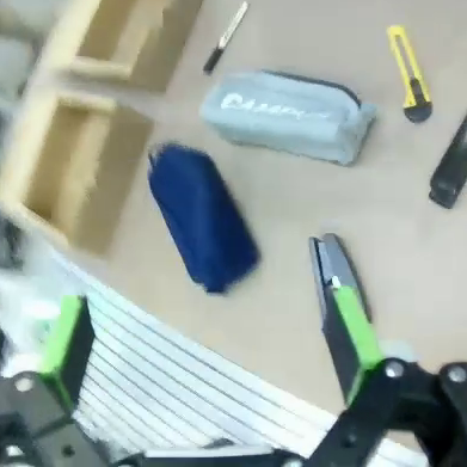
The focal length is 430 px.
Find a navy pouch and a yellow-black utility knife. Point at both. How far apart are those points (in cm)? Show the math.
Navy pouch: at (213, 239), depth ≈ 51.5 cm
Yellow-black utility knife: at (417, 105), depth ≈ 45.8 cm
Difference across the image ≈ 29.3 cm
Depth difference = 51.5 − 45.8 = 5.7 cm
Total distance = √(difference across the image² + depth difference²) = √(29.3² + 5.7²) = 29.8 cm
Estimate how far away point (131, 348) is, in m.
0.816
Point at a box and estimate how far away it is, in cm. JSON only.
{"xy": [122, 31], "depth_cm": 85.1}
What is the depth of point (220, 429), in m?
0.657
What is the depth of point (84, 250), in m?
0.689
